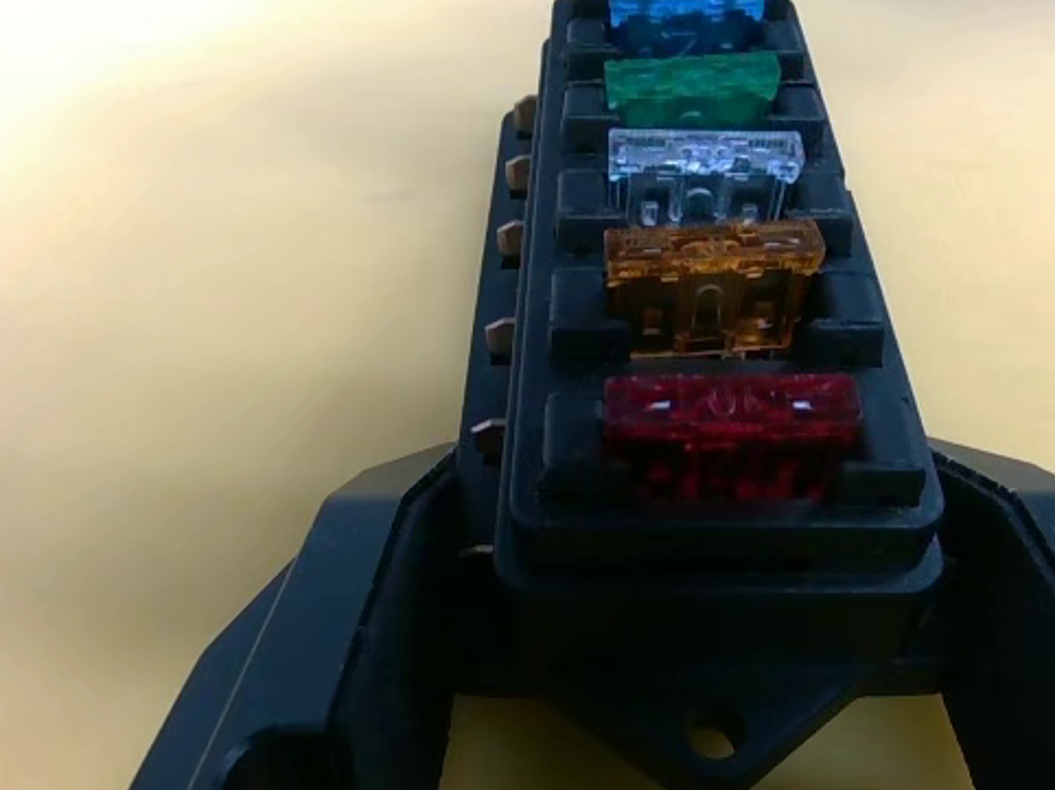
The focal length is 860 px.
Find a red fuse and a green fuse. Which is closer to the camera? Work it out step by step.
Red fuse: at (697, 434), depth ≈ 6.7 cm
Green fuse: at (721, 88), depth ≈ 11.3 cm
Compare the depths: 6.7 < 11.3
Answer: red fuse
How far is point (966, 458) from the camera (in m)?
0.080
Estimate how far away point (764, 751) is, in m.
0.073
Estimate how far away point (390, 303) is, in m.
0.129
